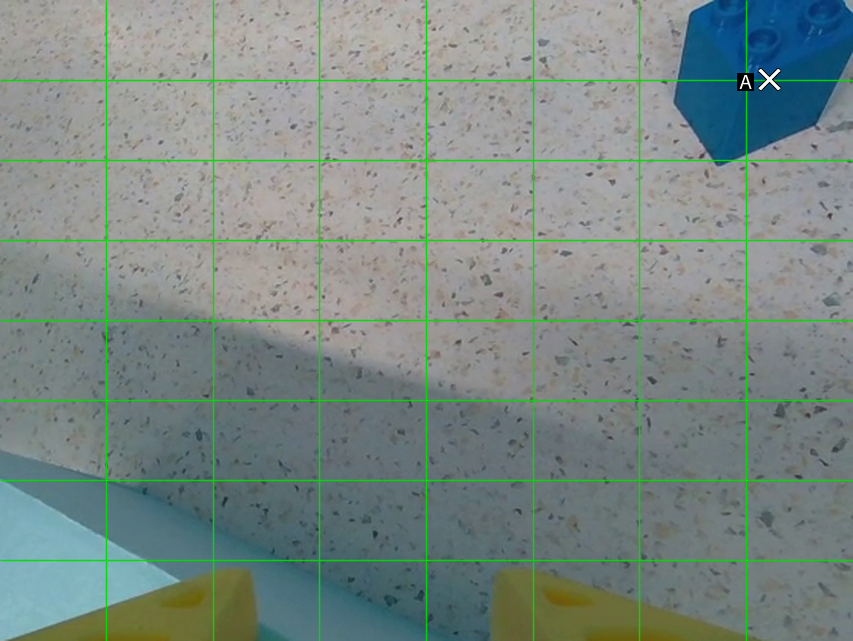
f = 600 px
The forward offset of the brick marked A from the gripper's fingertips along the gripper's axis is 11.9 centimetres.
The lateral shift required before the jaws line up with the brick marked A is 11.2 centimetres to the right.
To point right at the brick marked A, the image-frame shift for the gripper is up.
